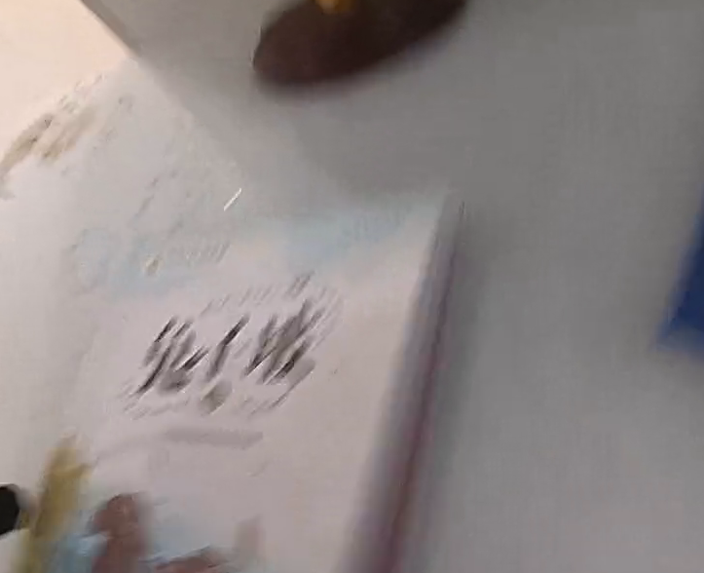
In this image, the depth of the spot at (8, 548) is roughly 22.2 cm.
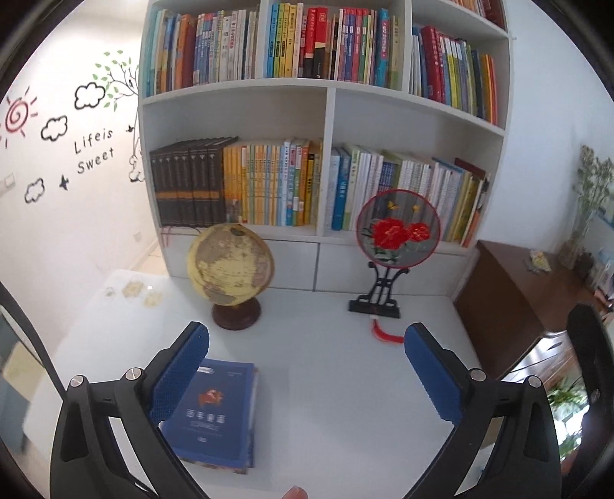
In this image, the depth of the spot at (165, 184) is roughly 53.9 cm.
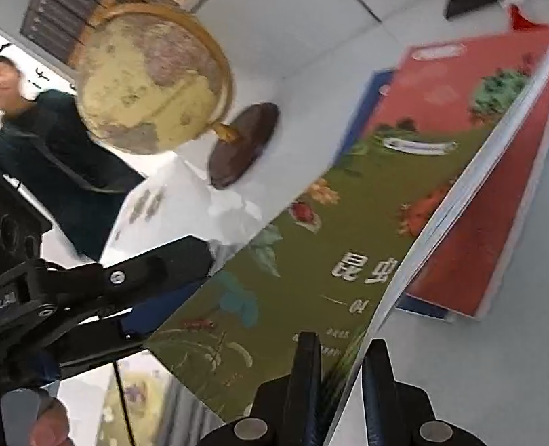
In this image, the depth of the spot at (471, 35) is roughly 31.2 cm.
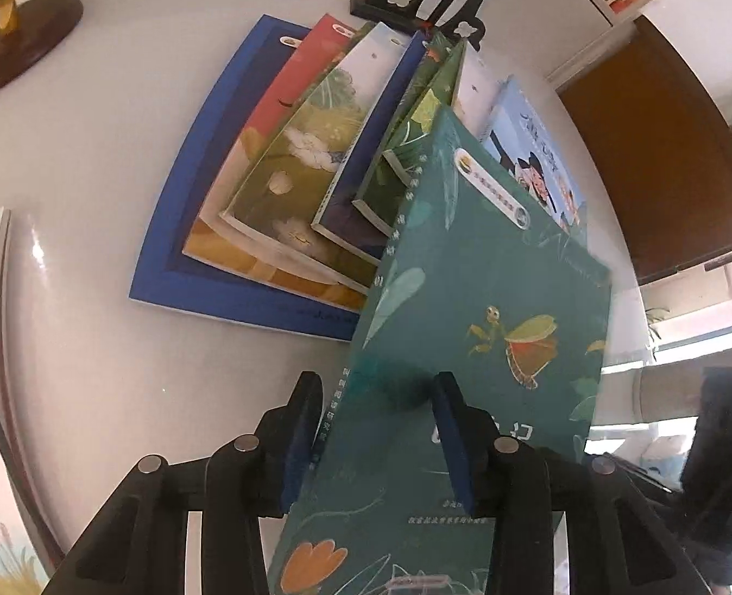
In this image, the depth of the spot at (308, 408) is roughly 9.0 cm.
